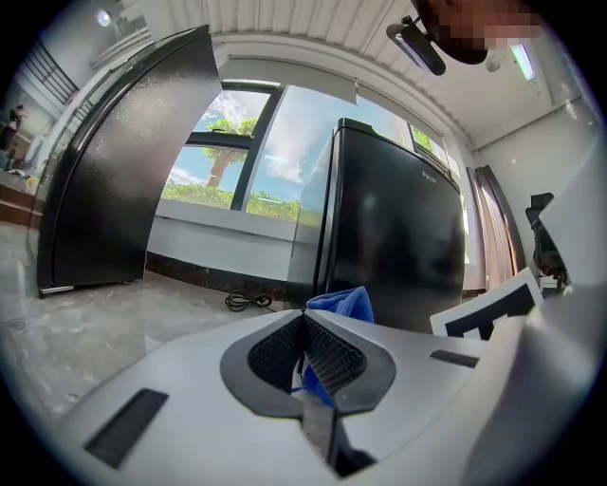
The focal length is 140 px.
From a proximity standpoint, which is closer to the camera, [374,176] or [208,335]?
[208,335]

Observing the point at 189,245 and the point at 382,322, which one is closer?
the point at 382,322

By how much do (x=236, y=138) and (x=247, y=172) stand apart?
1.269ft

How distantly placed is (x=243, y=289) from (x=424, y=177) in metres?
0.761

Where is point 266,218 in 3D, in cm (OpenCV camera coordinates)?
(-16.8, -10.3, 66.0)

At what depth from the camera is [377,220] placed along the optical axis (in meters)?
0.201

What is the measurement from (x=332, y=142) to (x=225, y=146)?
116.6 centimetres

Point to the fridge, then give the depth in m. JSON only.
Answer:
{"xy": [394, 238], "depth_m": 0.204}

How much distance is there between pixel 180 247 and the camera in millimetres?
585

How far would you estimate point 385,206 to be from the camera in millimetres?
206

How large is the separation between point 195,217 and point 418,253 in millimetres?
832

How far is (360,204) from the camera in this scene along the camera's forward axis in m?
0.199

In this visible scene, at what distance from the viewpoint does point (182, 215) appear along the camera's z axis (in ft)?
1.919

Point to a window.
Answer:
(238, 162)

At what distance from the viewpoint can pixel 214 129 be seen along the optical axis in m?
0.972

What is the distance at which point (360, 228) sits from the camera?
19.6 centimetres

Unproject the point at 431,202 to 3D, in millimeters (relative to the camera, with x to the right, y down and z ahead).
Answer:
(262, -78, 229)

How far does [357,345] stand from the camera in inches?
2.40

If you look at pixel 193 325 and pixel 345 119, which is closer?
pixel 345 119
